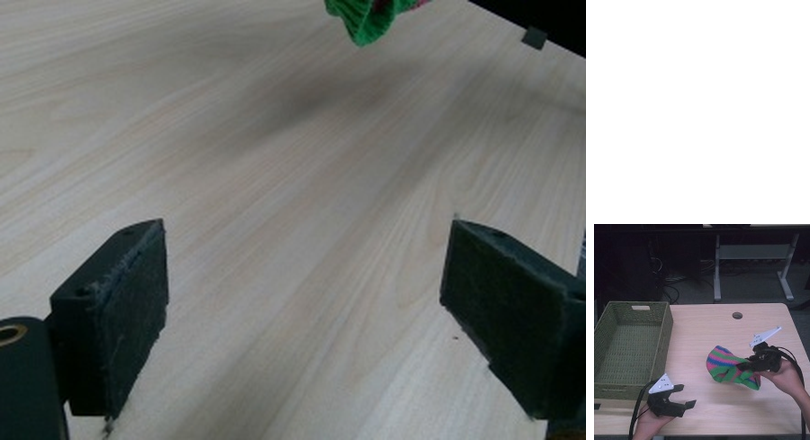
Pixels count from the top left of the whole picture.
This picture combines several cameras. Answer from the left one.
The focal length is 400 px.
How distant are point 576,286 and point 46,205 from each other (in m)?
0.174

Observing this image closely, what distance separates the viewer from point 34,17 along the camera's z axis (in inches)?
9.12

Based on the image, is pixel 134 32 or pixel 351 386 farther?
pixel 134 32

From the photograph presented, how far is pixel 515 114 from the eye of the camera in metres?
0.305

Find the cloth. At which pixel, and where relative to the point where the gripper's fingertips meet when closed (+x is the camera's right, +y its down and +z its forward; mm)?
(363, 21), offset (24, -84, 40)

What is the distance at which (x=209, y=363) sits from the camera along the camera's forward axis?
0.450ft

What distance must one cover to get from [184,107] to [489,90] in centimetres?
24.0

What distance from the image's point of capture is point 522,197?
24.3cm

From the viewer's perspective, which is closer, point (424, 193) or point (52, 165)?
point (52, 165)

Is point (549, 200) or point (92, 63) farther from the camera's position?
point (549, 200)

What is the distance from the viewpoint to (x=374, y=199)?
210 mm

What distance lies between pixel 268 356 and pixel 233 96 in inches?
6.06

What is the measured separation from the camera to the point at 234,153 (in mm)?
205

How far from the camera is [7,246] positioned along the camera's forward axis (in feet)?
0.470

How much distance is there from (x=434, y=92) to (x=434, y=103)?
0.049 ft

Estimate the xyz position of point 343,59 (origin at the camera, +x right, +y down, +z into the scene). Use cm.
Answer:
(3.6, -11.7, 29.2)

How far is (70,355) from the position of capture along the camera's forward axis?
6.5cm

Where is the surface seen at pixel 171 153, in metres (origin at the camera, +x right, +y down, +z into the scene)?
(-0.060, -0.033, 0.193)
